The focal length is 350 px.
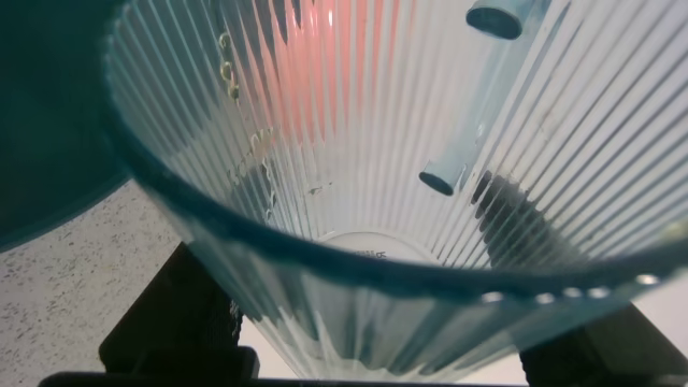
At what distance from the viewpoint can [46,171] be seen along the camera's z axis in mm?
91

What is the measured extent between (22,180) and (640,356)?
143 mm

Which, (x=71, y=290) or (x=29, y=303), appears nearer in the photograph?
(x=29, y=303)

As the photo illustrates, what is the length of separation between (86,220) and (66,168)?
5.77 inches

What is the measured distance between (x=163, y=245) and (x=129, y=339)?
0.274m

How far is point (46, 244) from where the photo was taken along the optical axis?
19.5 cm

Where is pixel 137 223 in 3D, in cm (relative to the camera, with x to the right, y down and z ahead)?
(-15.4, 1.9, 26.0)

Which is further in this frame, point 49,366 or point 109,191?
point 49,366

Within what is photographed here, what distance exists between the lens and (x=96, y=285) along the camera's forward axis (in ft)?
0.837

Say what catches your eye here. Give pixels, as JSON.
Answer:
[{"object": "ribs", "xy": [247, 118]}]

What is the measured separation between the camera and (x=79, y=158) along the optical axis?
0.096 meters

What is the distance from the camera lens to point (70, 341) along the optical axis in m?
0.262

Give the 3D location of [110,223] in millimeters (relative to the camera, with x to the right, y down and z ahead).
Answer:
(-156, 17, 234)

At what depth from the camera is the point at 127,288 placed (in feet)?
0.967

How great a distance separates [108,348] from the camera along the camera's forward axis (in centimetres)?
6.3

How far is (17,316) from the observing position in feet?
0.667
